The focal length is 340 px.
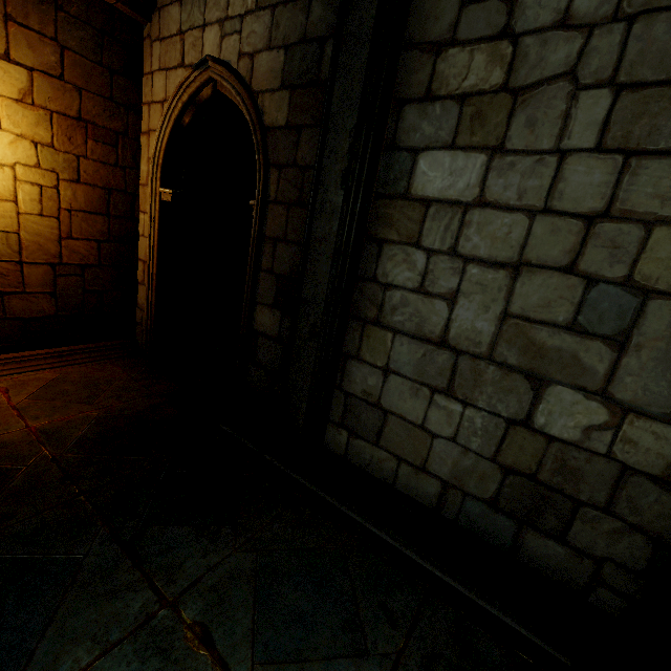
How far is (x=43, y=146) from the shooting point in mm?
3955

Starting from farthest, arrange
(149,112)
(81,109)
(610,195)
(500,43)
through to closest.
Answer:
(149,112), (81,109), (500,43), (610,195)

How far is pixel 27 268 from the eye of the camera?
4.17 m

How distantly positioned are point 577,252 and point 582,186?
16.0 inches

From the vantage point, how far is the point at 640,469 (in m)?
2.13

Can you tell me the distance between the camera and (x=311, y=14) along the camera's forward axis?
118 inches

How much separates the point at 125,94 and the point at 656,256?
595 centimetres

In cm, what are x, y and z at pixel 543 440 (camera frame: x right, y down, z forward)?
(149, 76, 241)

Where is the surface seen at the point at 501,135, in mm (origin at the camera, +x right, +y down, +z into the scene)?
(1150, -1382, 2322)

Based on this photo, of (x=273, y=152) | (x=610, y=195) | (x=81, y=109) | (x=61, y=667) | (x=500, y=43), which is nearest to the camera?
(x=61, y=667)

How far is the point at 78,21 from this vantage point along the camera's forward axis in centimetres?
388

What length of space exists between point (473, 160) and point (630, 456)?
2245 millimetres

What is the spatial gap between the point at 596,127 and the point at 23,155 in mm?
5525

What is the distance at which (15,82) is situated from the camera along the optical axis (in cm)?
363

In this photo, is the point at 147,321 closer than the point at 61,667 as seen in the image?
No

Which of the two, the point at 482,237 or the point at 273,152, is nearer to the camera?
the point at 482,237

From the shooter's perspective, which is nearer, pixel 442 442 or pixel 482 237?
pixel 482 237

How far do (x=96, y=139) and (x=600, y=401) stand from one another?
605cm

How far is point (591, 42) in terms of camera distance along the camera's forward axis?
200cm

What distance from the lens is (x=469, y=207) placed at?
249cm

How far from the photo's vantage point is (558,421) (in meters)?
2.34

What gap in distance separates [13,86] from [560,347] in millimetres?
5891

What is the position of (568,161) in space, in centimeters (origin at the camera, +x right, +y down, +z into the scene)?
(148, -110, 213)
